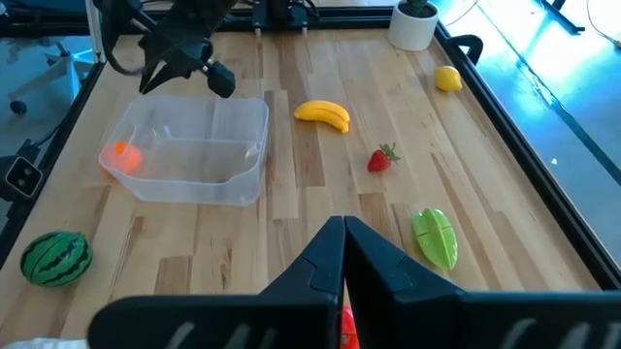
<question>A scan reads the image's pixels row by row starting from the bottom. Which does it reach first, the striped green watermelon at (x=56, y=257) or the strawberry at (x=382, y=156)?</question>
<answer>the striped green watermelon</answer>
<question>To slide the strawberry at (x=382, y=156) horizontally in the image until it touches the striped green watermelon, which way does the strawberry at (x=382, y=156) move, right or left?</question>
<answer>left</answer>
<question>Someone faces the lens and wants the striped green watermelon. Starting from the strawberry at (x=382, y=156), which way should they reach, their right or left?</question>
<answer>right</answer>
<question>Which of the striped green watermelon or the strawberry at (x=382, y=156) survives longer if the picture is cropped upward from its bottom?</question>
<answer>the strawberry</answer>
